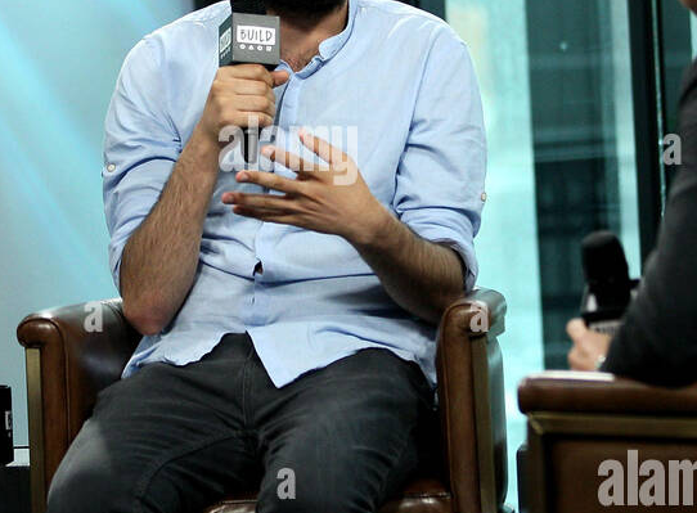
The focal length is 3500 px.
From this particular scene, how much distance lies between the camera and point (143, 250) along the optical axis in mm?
5542

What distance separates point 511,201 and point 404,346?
3823mm

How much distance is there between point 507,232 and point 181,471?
4.28 metres

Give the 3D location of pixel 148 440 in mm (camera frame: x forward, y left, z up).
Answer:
(5168, 295, -272)

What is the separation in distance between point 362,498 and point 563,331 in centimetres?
458

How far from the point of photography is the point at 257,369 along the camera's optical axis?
546 cm

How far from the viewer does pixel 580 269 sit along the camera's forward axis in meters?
9.39

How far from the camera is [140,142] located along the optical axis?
5.79 metres

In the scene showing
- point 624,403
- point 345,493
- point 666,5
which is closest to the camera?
point 624,403

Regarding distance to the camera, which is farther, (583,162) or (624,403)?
(583,162)

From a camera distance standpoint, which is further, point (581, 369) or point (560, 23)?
point (560, 23)

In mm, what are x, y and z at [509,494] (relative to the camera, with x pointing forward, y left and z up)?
(9690, -446, -658)

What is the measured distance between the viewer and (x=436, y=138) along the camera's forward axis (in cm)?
568

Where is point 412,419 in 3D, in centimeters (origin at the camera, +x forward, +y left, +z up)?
(530, -10, -25)

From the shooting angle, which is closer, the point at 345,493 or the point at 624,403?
the point at 624,403

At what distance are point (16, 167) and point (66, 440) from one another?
3.73 m

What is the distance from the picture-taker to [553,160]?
9.24 m

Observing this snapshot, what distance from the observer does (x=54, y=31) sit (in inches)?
360

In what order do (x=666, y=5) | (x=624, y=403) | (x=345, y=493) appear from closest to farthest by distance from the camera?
1. (x=624, y=403)
2. (x=345, y=493)
3. (x=666, y=5)

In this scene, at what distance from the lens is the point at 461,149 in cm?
570

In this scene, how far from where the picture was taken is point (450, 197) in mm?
5640

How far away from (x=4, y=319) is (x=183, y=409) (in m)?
3.81

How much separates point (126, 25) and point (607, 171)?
53.0 inches
